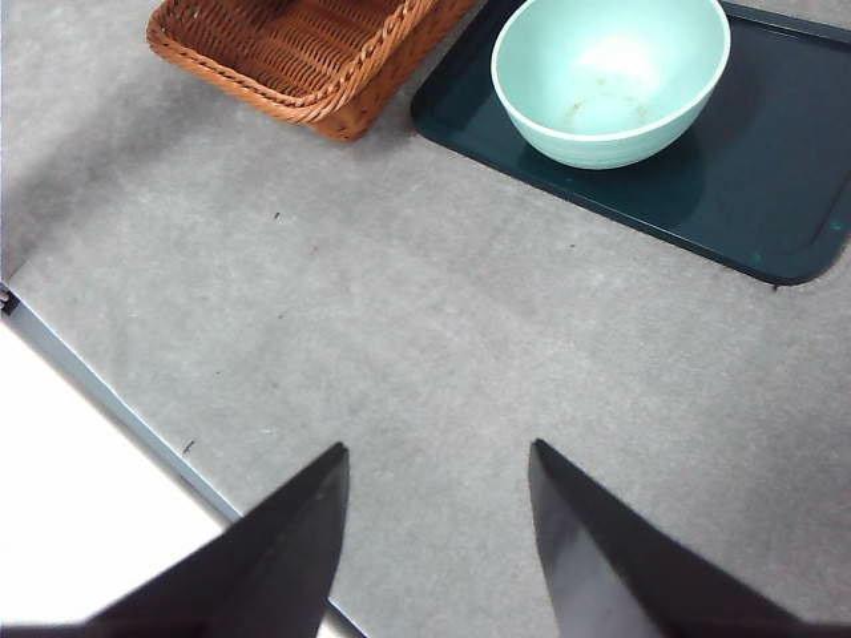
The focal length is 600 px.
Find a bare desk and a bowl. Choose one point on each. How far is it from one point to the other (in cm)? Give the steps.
Bare desk: at (398, 293), depth ≈ 35.7 cm
Bowl: at (610, 73), depth ≈ 37.2 cm
Difference in the image plane ≈ 18.9 cm
Depth difference = 37.2 - 35.7 = 1.5 cm
Total distance = sqrt(difference in the image plane^2 + depth difference^2) = sqrt(18.9^2 + 1.5^2) = 19.0 cm
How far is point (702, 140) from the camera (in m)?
0.34
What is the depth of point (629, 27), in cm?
35.9
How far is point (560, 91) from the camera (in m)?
0.37
